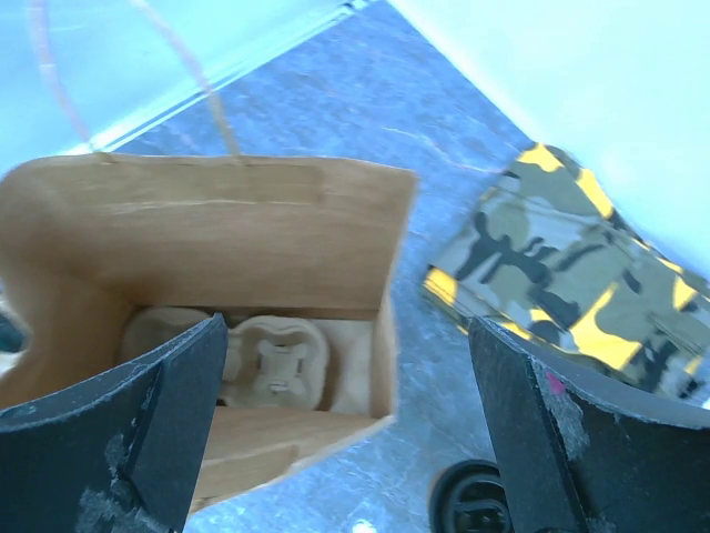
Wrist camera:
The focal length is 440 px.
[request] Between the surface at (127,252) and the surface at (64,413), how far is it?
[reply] 28.8 cm
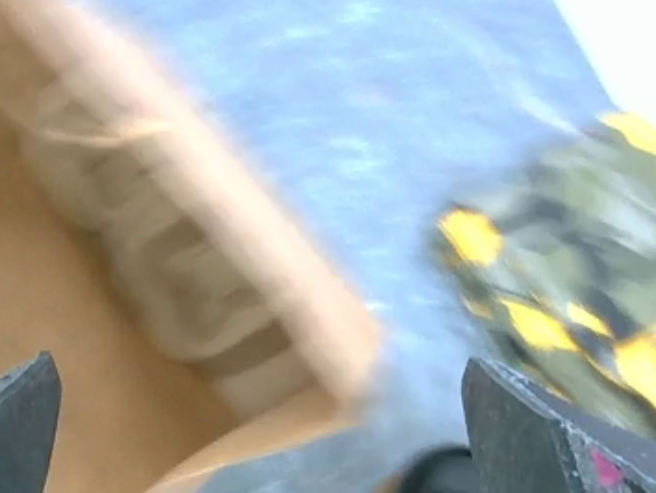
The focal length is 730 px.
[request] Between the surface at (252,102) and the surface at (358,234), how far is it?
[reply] 14.2 cm
